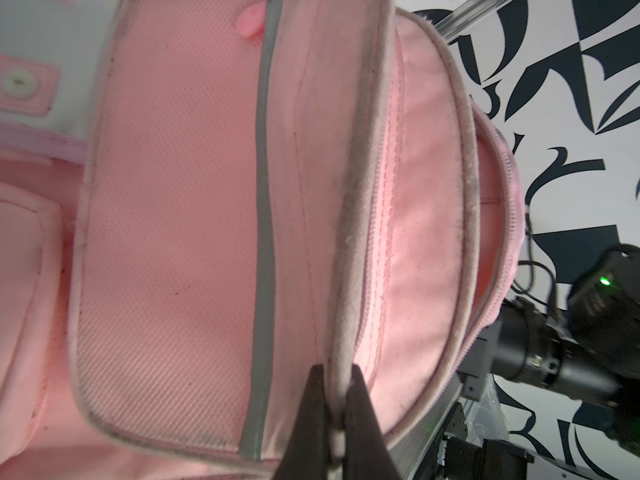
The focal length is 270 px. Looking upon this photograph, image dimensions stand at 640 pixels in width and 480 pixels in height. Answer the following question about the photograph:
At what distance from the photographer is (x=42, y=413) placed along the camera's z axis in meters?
0.155

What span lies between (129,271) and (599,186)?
0.732m

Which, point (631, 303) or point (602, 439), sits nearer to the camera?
point (631, 303)

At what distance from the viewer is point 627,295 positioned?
15.2 cm

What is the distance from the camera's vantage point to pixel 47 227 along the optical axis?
0.162 meters

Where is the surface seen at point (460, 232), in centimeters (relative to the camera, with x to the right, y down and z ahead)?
(5.6, -0.3, 10.4)

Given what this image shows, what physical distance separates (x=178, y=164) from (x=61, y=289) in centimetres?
9.7

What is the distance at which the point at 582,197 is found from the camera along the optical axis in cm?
50.9

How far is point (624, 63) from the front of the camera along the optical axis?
1.422 feet

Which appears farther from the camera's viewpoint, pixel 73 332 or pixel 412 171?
pixel 73 332

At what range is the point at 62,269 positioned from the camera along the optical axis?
0.536 feet

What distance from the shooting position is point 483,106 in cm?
59.5

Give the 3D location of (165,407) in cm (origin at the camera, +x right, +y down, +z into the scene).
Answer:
(-6.9, 7.0, 12.6)

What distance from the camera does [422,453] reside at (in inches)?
18.56

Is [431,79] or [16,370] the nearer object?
[431,79]

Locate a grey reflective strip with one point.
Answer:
[263,208]

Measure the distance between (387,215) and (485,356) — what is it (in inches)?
6.20

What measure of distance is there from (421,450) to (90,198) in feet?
1.867
